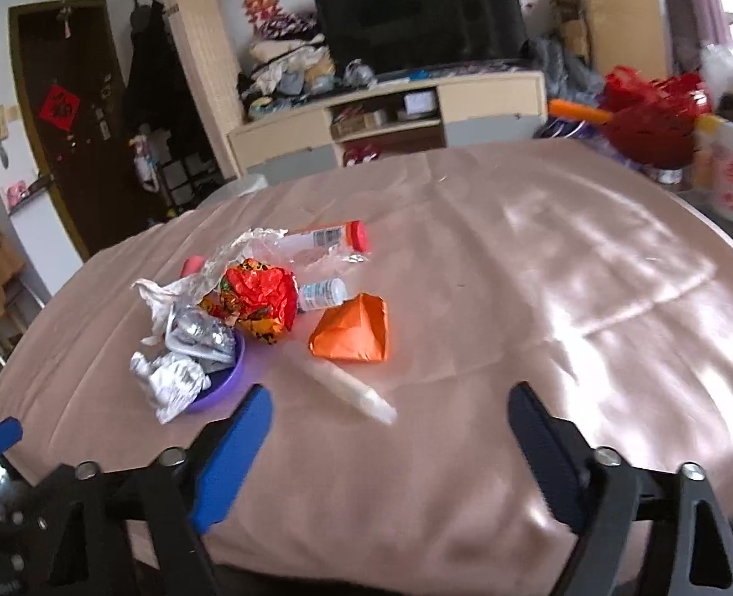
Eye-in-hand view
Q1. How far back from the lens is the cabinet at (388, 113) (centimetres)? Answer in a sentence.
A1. The cabinet at (388, 113) has a depth from the camera of 143 cm.

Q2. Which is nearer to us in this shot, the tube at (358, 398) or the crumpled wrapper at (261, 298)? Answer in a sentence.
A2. When the tube at (358, 398) and the crumpled wrapper at (261, 298) are compared by distance to the camera, the closer is the tube.

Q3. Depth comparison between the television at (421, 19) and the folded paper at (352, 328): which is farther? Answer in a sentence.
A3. Ranking the television at (421, 19) and the folded paper at (352, 328) by depth, the farther comes out as the television.

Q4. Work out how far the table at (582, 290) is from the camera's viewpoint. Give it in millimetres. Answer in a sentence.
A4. From the lens, the table at (582, 290) is about 185 mm away.

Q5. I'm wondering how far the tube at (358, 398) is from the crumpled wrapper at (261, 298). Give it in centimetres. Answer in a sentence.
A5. Taking depth into account, the crumpled wrapper at (261, 298) and the tube at (358, 398) are 9 cm apart.

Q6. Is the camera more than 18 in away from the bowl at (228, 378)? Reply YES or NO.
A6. NO

